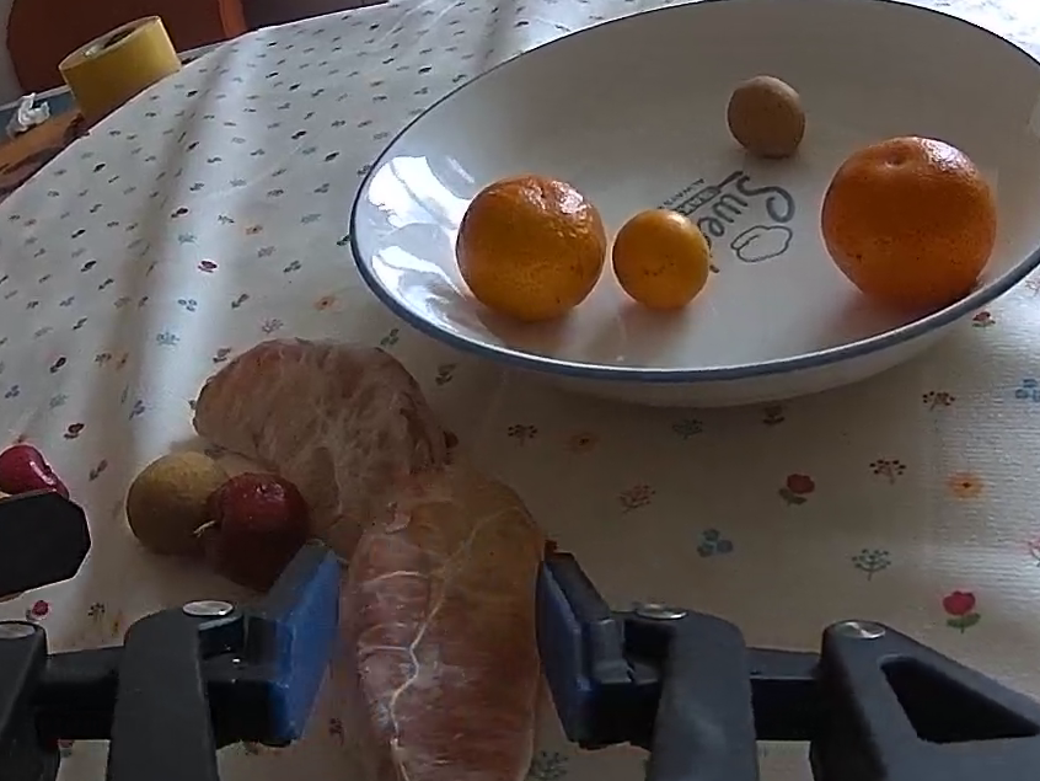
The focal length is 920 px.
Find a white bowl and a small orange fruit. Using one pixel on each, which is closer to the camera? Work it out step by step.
White bowl: pixel (589, 91), depth ~ 31.4 cm
Small orange fruit: pixel (661, 256), depth ~ 22.3 cm
Compare the depths: 22.3 < 31.4
Answer: small orange fruit
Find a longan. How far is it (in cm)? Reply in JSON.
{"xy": [766, 114], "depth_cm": 26.8}
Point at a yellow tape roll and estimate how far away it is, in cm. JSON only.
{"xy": [118, 60], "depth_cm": 57.4}
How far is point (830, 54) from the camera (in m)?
0.28
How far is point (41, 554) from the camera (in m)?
0.17
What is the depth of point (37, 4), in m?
1.23
